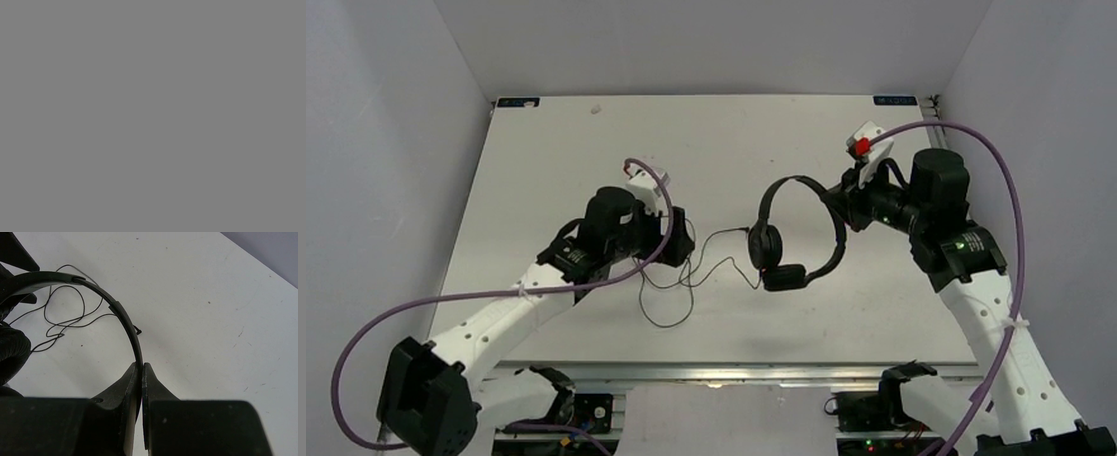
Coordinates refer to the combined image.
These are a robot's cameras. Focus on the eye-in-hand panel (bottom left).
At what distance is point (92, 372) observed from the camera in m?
0.407

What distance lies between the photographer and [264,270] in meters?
0.516

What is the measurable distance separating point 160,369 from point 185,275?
272mm

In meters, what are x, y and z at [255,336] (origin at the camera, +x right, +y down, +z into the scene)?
(0.265, -0.025, 0.450)

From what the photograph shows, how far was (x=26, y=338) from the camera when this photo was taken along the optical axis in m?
0.157

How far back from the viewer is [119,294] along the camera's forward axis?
0.473 metres

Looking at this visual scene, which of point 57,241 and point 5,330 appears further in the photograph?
point 57,241

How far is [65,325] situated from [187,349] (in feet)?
0.986

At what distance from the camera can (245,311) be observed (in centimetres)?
47.1

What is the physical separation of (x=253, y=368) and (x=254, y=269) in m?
0.290

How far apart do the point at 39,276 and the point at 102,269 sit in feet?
1.350

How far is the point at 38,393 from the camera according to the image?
0.389 metres

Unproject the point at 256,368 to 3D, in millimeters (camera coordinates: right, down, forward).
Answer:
(252, 50, 425)

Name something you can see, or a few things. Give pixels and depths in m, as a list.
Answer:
- thin headband [126,321]: 0.124 m

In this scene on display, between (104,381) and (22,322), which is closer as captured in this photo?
(104,381)

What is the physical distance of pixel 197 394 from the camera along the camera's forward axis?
1.314ft

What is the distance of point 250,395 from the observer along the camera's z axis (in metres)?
0.403

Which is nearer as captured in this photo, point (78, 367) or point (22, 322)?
point (78, 367)
